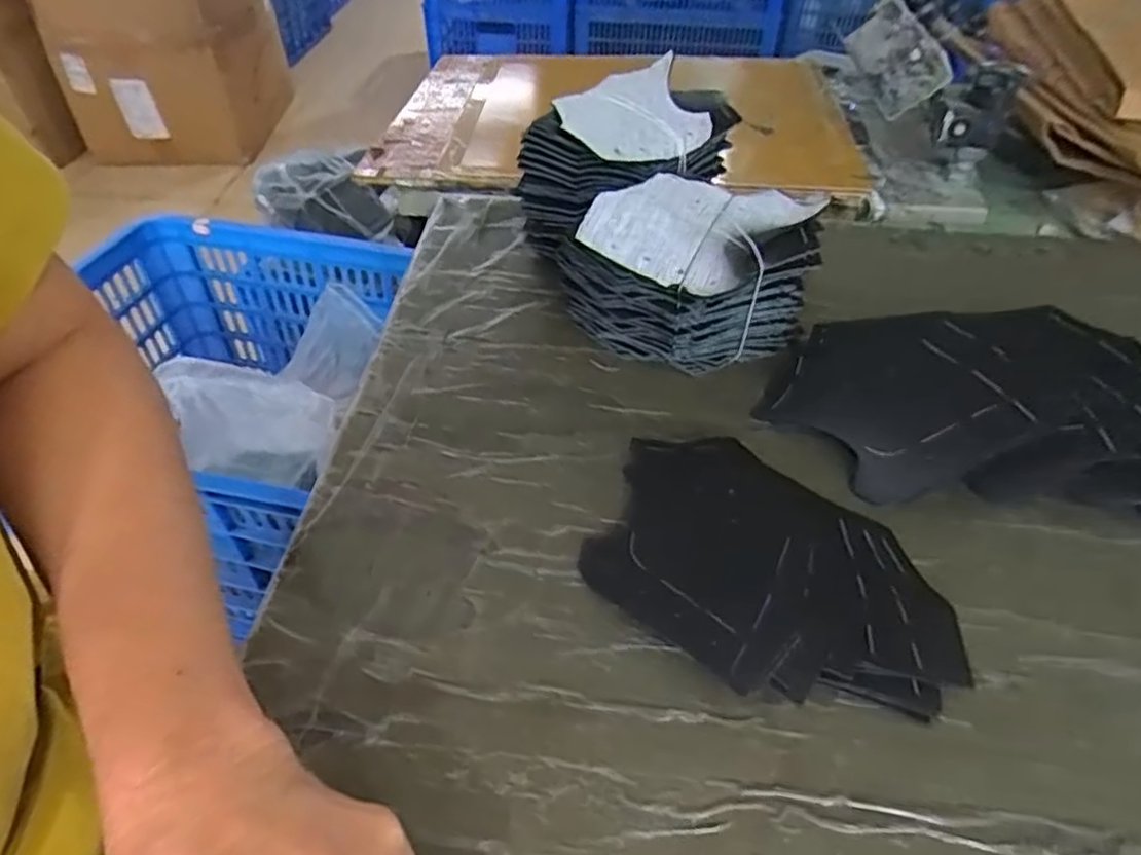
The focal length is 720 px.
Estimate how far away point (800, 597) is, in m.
0.34
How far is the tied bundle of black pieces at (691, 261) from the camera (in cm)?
46.5
